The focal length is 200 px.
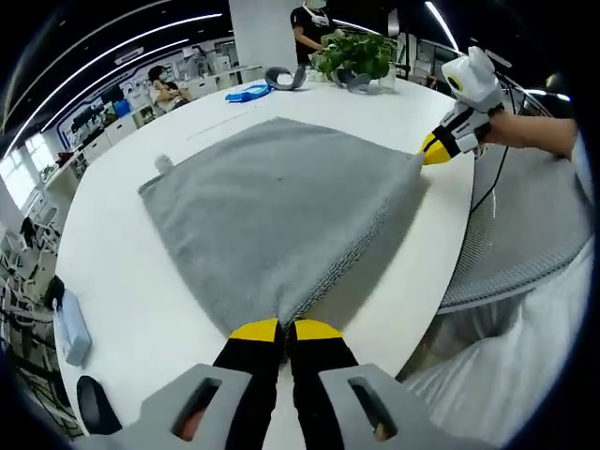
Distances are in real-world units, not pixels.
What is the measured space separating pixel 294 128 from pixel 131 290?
37.7cm

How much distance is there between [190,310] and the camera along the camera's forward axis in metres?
0.156

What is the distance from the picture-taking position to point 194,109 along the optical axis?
0.651 metres

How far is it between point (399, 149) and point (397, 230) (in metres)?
0.205

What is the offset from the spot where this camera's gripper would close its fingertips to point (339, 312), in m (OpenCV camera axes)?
(0.042, 0.020, 0.027)

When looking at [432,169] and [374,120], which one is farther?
[374,120]

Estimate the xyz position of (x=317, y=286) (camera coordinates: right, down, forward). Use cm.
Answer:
(1.6, 3.7, 12.4)

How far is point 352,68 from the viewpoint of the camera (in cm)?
60.0

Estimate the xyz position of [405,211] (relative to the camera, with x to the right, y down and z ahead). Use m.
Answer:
(0.139, -0.020, 0.216)

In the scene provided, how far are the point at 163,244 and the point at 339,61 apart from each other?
2.915 ft

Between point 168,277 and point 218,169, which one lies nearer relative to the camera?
point 168,277

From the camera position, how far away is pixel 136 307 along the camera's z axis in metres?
0.154

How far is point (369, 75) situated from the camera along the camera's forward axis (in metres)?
0.562

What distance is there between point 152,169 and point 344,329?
0.454m

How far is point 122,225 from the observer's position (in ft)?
0.783

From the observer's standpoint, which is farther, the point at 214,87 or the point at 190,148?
the point at 214,87

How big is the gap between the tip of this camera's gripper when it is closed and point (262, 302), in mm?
29

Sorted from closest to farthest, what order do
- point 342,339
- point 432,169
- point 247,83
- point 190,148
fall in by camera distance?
point 342,339 → point 432,169 → point 190,148 → point 247,83

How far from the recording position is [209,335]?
142 mm

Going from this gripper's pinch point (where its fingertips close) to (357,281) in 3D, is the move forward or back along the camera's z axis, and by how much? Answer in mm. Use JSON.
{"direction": "forward", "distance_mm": 43}

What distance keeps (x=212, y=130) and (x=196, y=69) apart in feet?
10.718

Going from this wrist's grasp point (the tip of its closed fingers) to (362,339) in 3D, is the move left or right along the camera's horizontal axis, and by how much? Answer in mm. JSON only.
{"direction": "right", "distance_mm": 58}

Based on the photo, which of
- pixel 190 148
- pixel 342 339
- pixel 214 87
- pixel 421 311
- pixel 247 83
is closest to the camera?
pixel 342 339

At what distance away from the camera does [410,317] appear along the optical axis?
0.456ft

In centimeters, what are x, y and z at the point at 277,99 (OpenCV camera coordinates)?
(-5.1, -42.3, 55.9)

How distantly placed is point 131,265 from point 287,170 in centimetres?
24.6

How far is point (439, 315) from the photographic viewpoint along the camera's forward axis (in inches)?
5.75
